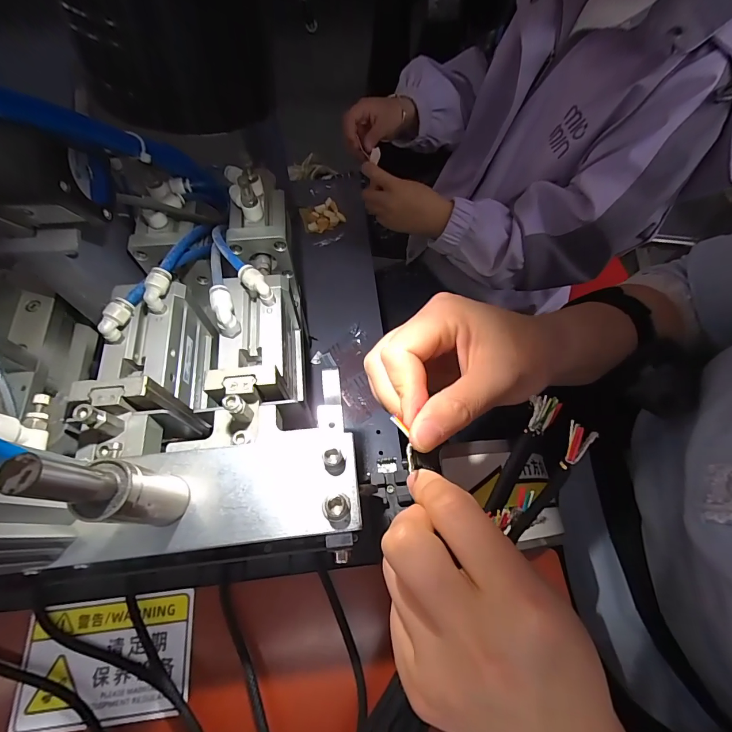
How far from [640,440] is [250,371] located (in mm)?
294

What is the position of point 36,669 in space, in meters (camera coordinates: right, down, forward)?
(-0.167, 0.154, 0.187)

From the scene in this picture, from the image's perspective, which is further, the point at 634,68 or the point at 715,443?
the point at 634,68

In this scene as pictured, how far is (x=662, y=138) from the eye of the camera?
33.5cm

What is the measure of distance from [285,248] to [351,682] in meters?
0.277

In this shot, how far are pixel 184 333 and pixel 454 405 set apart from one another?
199 millimetres

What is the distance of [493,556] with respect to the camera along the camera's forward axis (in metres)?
0.125

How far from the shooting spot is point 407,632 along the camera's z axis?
0.449 ft

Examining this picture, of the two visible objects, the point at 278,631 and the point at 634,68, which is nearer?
the point at 278,631

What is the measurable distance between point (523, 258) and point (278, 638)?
0.393 meters

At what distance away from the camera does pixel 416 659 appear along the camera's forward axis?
0.131m

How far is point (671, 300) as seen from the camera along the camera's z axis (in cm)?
26.4

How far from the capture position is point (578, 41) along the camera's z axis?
0.365 meters

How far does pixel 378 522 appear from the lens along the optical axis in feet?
0.718

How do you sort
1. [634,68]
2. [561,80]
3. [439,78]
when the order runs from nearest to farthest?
[634,68] → [561,80] → [439,78]

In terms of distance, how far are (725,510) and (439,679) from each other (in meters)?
0.154

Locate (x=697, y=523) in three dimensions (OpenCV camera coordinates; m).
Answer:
(0.166, 0.079, 0.186)

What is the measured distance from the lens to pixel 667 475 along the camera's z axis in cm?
24.2

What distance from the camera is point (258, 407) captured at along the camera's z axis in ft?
0.683

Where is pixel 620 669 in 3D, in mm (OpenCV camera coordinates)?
(186, 221, 270)

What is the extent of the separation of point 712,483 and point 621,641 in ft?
0.548

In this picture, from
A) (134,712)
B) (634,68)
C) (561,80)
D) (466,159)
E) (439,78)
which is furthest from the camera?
(466,159)
